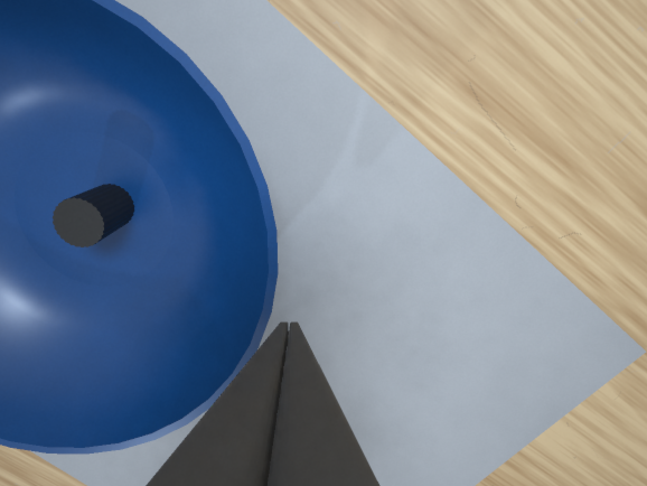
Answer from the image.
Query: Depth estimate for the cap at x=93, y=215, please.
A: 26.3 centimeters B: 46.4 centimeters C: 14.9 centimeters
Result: C: 14.9 centimeters
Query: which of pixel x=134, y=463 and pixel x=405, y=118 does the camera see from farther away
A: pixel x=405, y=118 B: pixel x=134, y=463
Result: B: pixel x=134, y=463
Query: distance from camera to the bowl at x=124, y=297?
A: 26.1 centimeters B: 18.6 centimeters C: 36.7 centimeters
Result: B: 18.6 centimeters
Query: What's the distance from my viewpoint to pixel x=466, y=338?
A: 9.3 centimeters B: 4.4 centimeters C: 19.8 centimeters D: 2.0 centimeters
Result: C: 19.8 centimeters
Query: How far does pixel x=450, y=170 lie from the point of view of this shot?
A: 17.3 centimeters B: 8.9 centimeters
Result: A: 17.3 centimeters
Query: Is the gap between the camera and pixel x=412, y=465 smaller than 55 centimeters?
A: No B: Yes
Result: B: Yes
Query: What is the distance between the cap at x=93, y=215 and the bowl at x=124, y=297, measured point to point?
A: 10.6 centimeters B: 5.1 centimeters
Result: B: 5.1 centimeters
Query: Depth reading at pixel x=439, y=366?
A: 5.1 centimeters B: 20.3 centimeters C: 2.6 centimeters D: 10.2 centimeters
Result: B: 20.3 centimeters
